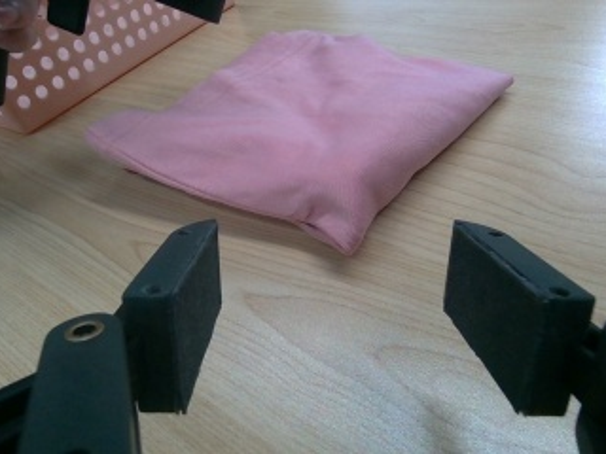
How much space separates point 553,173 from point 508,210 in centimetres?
3.4

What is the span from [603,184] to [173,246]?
185mm

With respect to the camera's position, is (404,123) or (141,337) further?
(404,123)

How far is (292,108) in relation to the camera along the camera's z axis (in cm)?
22.4

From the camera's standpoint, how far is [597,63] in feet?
0.82

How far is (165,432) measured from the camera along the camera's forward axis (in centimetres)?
13.5

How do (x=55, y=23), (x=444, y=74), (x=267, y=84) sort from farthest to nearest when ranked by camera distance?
(x=267, y=84)
(x=444, y=74)
(x=55, y=23)

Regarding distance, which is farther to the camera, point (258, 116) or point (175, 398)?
point (258, 116)

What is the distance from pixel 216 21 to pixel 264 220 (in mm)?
111

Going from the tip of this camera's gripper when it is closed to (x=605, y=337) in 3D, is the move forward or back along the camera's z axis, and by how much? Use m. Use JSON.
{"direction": "back", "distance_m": 0.047}

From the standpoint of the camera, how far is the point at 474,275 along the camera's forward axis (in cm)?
9.0

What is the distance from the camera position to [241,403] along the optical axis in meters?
0.14

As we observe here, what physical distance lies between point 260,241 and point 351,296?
0.171ft

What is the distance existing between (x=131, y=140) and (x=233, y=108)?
0.06 m

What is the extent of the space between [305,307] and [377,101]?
110 millimetres

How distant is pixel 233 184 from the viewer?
18.5cm

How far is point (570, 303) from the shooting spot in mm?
67

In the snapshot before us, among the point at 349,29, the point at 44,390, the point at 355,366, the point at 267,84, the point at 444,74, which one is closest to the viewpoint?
the point at 44,390

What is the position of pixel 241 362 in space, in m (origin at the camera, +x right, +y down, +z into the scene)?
(-0.022, 0.049, 0.148)

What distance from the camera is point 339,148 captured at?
0.18 metres

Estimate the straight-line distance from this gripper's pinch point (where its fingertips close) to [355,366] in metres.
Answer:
0.05

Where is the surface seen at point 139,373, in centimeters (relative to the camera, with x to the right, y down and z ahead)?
(-2.9, 2.6, 7.2)

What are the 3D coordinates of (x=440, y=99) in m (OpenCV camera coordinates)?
(0.068, -0.063, 0.203)

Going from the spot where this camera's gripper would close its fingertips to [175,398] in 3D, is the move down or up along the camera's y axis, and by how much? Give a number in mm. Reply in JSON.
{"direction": "down", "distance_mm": 22}

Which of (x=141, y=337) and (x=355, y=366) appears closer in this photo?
(x=141, y=337)

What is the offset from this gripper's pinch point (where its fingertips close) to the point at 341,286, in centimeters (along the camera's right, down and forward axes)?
(0.8, 1.5, 5.2)

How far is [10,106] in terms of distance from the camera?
290mm
